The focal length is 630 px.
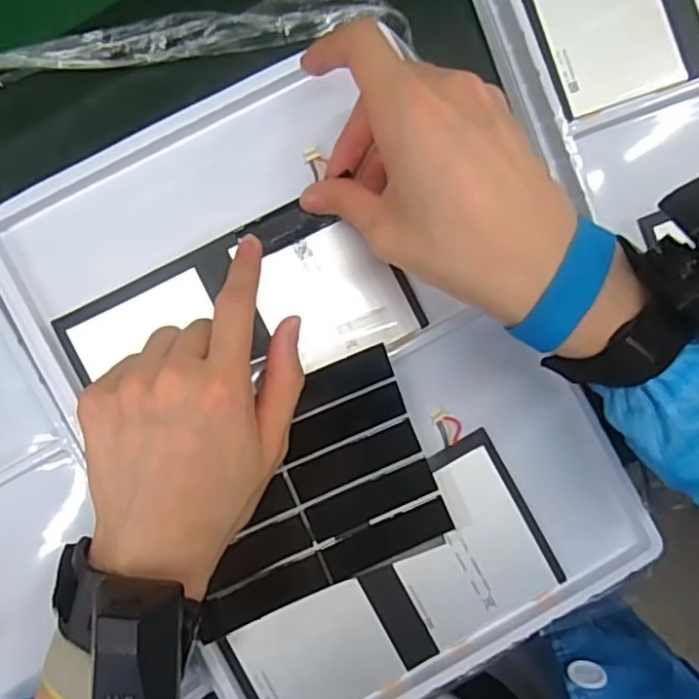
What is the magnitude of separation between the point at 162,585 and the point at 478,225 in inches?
7.35

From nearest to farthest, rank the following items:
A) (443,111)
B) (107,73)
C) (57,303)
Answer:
(443,111)
(57,303)
(107,73)

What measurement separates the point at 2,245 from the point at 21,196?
0.090 feet

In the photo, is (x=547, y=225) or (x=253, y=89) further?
(x=253, y=89)

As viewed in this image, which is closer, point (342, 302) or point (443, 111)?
point (443, 111)

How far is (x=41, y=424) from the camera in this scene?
336 millimetres

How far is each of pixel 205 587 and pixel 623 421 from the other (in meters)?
0.200

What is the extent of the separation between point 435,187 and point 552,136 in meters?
0.156

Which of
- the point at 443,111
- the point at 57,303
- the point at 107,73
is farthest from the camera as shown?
the point at 107,73

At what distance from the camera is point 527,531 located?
0.338 meters

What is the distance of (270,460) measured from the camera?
0.286 m

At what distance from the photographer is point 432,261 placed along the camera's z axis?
27.0 cm

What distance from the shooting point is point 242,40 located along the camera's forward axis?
1.147 feet

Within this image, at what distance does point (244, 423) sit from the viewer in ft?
0.881

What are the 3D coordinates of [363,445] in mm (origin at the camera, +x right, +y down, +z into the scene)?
(6, 51, 329)

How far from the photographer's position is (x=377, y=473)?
329 millimetres

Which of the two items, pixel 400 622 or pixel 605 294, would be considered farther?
pixel 400 622

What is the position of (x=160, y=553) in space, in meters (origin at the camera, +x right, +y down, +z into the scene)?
(-0.083, 0.089, 0.265)

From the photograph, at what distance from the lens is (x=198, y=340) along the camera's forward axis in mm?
289

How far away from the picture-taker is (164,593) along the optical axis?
0.750ft

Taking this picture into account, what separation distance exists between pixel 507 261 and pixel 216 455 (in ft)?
0.474

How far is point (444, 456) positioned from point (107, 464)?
170 mm

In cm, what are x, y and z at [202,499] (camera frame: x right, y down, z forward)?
(-6.5, 6.6, 26.7)
